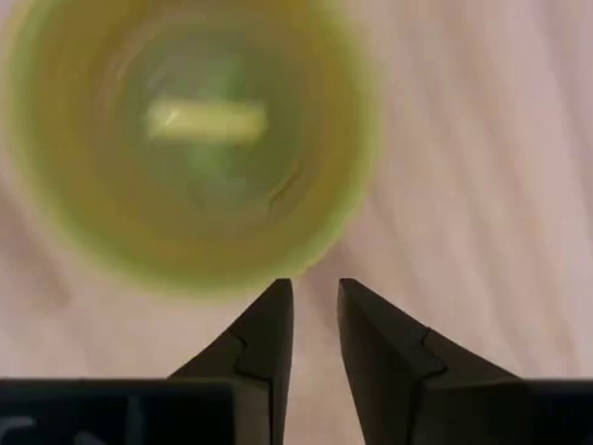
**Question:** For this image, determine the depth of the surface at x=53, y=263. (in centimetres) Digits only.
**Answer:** 20.4

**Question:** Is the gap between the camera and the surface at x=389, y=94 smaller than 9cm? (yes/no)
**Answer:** No

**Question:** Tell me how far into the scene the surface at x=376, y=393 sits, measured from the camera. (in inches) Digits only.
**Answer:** 3.2

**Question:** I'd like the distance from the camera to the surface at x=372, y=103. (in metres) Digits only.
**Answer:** 0.188

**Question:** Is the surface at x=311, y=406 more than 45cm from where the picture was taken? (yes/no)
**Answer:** No

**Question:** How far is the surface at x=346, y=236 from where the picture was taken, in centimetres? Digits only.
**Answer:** 20.7

